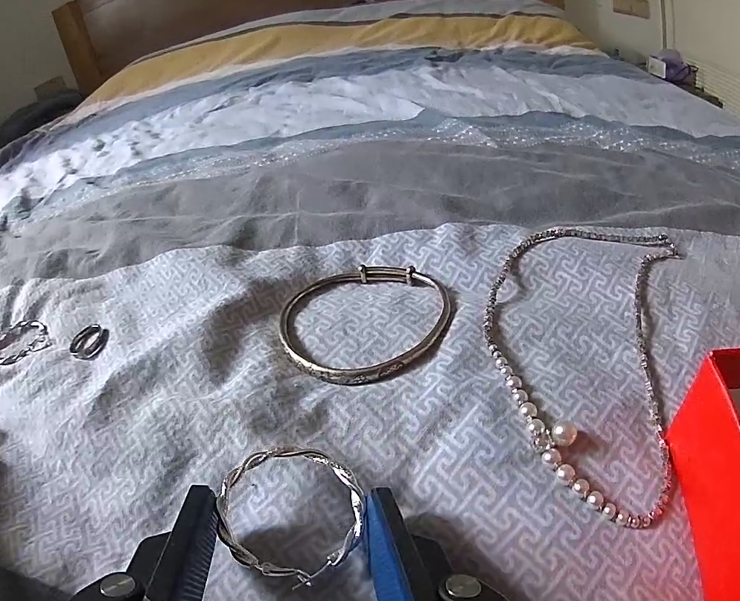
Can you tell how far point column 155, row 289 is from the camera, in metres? Roughly 0.217m.
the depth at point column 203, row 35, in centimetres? Roughly 138.6cm.
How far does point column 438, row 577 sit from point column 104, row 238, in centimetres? Roughly 29.8cm.
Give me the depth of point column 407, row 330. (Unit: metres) Roughly 0.171m.
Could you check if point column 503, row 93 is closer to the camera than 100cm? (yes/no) Yes.
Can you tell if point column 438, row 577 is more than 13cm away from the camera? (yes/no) No.
